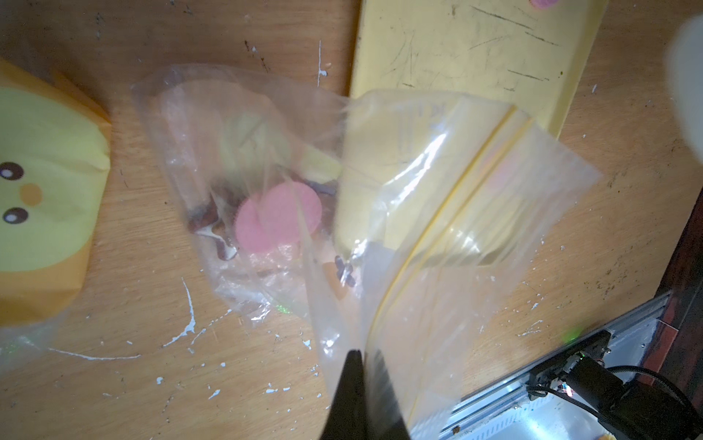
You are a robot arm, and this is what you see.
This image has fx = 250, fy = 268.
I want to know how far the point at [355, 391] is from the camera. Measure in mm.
Roughly 73 millimetres from the viewpoint.
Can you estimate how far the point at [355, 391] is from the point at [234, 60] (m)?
That's roughly 0.176 metres.
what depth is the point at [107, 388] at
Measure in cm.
I'd say 18.6 centimetres.
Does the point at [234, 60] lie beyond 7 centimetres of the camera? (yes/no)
yes
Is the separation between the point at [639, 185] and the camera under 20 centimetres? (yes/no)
no
